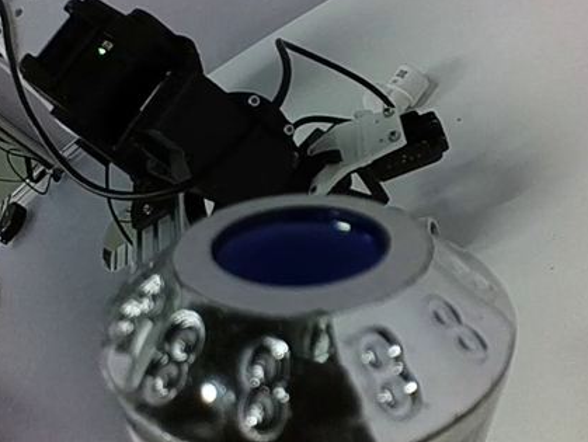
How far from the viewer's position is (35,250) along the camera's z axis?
781 mm

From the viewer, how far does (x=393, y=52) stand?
0.55 meters

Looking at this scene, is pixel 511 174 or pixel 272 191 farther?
pixel 511 174

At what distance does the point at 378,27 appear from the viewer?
588mm

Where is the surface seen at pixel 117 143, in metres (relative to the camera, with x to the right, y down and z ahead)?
(-0.105, -0.044, 0.271)

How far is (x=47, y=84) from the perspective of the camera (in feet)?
0.82

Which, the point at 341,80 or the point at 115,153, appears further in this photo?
the point at 341,80

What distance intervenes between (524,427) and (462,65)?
372 millimetres

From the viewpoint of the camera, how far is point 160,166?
0.27 m

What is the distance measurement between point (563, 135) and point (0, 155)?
996mm

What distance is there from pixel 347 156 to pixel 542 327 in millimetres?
197

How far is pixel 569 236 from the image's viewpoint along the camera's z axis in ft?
1.13

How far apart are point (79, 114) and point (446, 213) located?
12.23 inches

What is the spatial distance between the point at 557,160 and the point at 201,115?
0.32m

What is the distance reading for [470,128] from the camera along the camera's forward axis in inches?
17.42

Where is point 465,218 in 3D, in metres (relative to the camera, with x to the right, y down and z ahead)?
(0.149, -0.002, 0.405)

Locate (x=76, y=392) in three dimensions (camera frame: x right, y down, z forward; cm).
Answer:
(-28.4, 22.2, 56.2)

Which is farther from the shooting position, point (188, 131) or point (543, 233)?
point (543, 233)

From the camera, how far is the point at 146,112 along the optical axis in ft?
0.85

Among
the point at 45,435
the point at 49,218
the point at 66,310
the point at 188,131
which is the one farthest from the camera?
the point at 49,218

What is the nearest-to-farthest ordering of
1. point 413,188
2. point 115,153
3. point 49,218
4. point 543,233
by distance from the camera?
point 115,153, point 543,233, point 413,188, point 49,218

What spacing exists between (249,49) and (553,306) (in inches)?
23.05

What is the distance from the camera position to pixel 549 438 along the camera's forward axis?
0.941 ft
